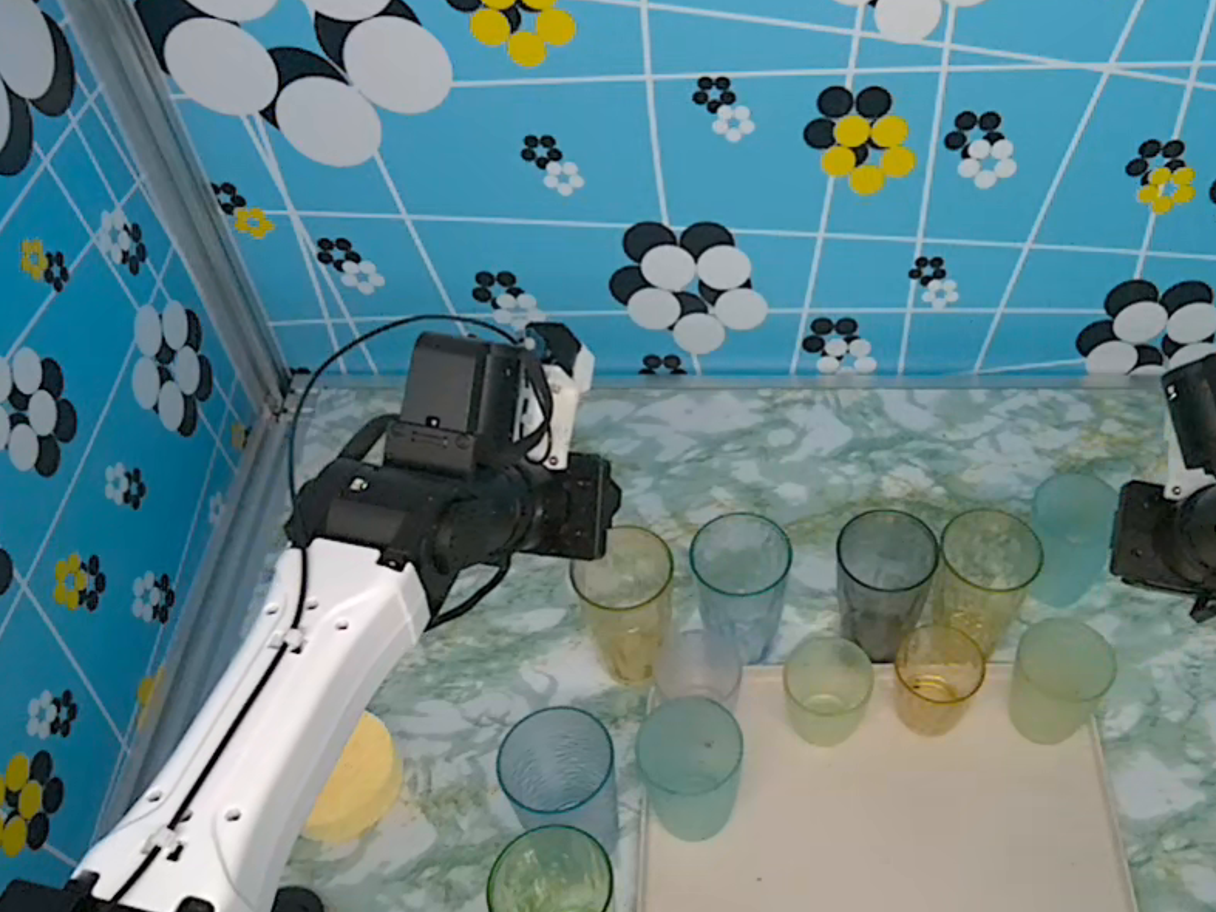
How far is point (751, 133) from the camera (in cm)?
105.2
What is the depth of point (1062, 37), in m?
0.982
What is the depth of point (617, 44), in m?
0.978
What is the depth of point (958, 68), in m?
1.003
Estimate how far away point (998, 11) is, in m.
0.953
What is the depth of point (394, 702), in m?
0.991
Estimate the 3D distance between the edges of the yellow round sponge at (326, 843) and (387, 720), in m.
0.103
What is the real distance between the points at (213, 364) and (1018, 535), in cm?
81.8
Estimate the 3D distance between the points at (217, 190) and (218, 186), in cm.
0.8
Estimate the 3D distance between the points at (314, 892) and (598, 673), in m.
0.280
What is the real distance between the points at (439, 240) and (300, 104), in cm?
18.2
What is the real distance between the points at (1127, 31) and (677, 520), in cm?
59.4
